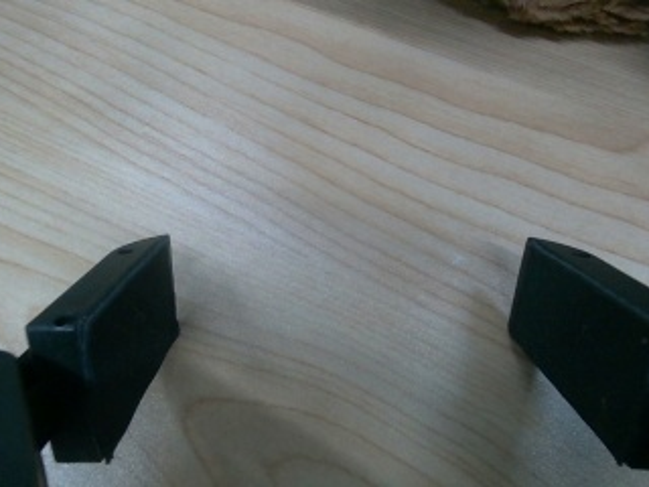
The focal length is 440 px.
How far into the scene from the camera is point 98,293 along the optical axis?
0.215ft

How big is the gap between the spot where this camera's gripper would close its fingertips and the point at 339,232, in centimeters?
1.1

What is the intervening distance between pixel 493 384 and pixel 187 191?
92 mm

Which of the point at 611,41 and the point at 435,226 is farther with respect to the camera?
the point at 611,41

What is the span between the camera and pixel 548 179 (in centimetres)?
12.7

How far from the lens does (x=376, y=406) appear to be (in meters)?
0.099

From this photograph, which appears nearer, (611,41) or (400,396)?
(400,396)

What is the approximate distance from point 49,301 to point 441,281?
99 millimetres

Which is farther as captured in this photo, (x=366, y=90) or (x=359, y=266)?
(x=366, y=90)

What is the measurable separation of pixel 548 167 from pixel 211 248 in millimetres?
97

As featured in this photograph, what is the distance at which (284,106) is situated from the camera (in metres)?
0.136

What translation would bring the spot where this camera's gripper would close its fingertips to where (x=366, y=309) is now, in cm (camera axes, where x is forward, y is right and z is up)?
(-0.4, 0.8, -1.0)

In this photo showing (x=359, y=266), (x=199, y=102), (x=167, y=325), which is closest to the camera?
(x=167, y=325)

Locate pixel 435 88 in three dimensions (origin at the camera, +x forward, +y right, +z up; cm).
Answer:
(14.2, 3.5, 4.9)

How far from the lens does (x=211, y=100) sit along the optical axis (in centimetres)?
13.7

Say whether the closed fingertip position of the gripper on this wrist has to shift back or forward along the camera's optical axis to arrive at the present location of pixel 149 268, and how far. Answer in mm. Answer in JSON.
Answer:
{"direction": "back", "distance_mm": 36}

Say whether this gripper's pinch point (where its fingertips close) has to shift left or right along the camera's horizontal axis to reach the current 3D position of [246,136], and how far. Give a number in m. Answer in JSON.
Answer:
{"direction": "left", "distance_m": 0.026}

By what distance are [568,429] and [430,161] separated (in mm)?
74

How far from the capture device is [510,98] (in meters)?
0.141

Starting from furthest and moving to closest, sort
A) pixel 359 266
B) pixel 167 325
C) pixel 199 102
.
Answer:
pixel 199 102 > pixel 359 266 > pixel 167 325

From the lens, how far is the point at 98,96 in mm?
136

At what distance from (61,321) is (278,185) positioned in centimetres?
7.4

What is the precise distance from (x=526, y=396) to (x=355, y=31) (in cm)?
12.4

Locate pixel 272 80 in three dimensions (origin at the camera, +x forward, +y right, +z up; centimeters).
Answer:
(14.1, -1.7, 5.3)

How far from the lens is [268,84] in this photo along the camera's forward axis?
141 millimetres

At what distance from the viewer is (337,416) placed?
0.321 feet

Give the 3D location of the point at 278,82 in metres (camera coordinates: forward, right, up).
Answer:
(0.141, -0.015, 0.052)
